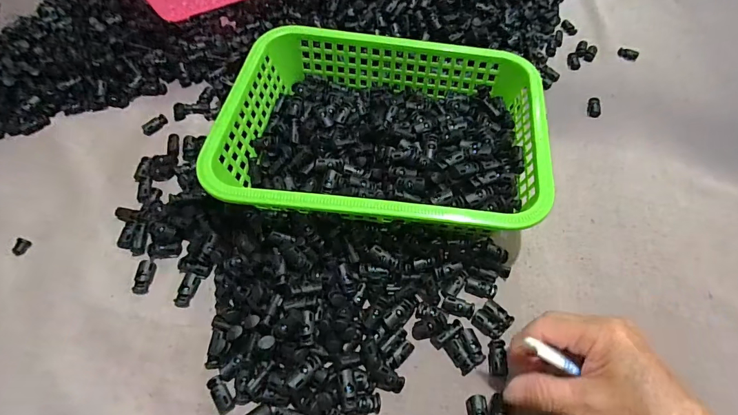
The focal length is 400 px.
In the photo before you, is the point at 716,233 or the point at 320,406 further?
the point at 716,233

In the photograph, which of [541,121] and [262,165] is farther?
[262,165]

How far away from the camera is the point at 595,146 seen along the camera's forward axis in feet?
1.447

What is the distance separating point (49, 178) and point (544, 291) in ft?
1.664

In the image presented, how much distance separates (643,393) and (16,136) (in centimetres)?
63.7

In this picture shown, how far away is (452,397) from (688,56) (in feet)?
1.975

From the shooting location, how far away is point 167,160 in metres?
0.443

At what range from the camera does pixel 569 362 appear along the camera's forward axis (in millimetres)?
257

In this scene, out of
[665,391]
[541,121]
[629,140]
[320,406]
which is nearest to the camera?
[665,391]

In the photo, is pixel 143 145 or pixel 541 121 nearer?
pixel 541 121

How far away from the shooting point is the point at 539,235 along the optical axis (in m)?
0.382

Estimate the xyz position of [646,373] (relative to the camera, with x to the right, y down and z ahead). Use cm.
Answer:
(16.6, 9.9, 23.0)

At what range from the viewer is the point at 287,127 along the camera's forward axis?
40.7cm

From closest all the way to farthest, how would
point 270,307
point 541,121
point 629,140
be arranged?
point 270,307
point 541,121
point 629,140

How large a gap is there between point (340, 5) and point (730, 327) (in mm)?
532

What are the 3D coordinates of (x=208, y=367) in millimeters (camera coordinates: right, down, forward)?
(-125, 125, 331)

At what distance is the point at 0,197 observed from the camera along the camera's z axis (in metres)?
0.439

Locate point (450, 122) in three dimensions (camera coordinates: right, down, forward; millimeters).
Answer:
(84, -87, 398)

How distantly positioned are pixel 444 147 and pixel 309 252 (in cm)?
15.7

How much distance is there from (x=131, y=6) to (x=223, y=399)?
0.509 metres

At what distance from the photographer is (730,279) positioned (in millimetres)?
353

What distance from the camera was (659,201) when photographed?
0.400 metres

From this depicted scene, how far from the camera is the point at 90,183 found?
43.0cm
